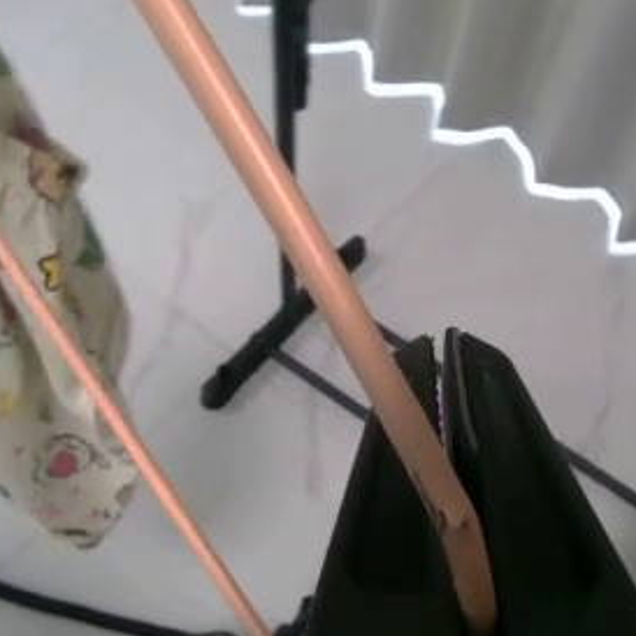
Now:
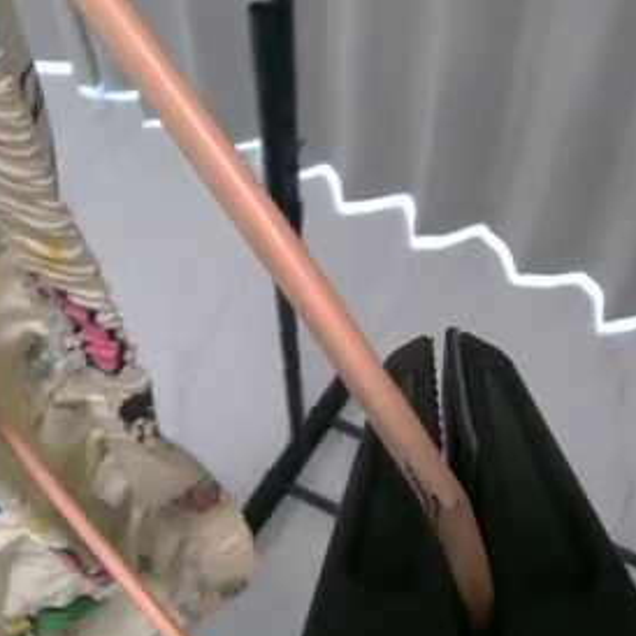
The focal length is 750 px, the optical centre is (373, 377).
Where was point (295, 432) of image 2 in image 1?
[285, 301]
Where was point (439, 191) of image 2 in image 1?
[469, 86]
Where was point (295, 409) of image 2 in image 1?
[287, 278]
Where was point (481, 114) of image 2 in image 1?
[523, 5]
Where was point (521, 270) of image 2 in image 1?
[540, 179]
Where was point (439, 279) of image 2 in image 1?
[459, 178]
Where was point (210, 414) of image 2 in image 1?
[208, 275]
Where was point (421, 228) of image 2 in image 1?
[446, 121]
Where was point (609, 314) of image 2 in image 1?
[623, 235]
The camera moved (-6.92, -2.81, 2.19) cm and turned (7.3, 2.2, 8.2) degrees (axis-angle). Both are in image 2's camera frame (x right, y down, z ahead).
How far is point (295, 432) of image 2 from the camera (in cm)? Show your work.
Same point in image 1: (285, 301)
Lens distortion: small
With the camera's turn undone = (285, 301) rotated by (-7.3, -2.2, -8.2) degrees = (253, 412)
Shift in x = 253 - 295 = -42 px
Pixels from centre = 253 - 373 = -120 px
Depth = (focal length · move right - pixels from centre · move ahead) / shift = (750 · (-6.92) - (-120) · 2.19) / (-42) = (-5190 - (-262.8)) / (-42) = -4927.2 / (-42) = 117.3 cm
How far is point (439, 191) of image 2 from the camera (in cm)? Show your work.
Same point in image 1: (469, 86)
Lens distortion: small
With the camera's turn undone = (469, 86) rotated by (-7.3, -2.2, -8.2) degrees = (403, 184)
Shift in x = 403 - 439 = -36 px
Pixels from centre = 403 - 373 = 30 px
Depth = (focal length · move right - pixels from centre · move ahead) / shift = (750 · (-6.92) - 30 · 2.19) / (-36) = (-5190 - 65.7) / (-36) = -5255.7 / (-36) = 146.0 cm
